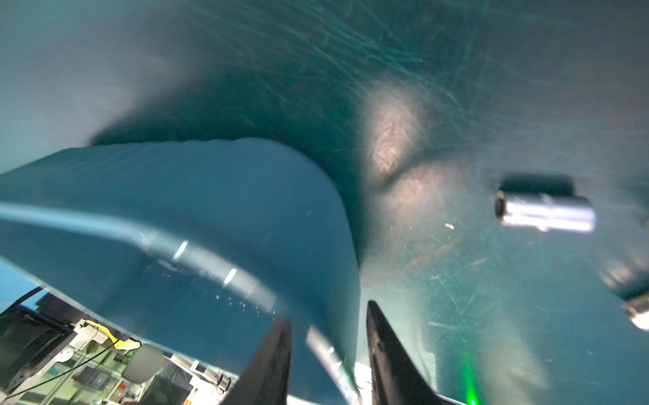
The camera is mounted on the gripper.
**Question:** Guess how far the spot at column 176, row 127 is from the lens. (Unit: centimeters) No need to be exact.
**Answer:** Depth: 12 cm.

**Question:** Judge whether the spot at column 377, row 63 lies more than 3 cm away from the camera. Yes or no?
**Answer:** yes

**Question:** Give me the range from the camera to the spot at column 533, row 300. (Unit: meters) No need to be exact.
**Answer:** 0.13 m, roughly.

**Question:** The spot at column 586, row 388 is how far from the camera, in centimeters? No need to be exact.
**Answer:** 16 cm, roughly.

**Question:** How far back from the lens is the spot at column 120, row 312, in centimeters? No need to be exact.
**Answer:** Somewhere near 20 cm.

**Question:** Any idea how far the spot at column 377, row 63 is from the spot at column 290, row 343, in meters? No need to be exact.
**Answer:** 0.10 m or so.

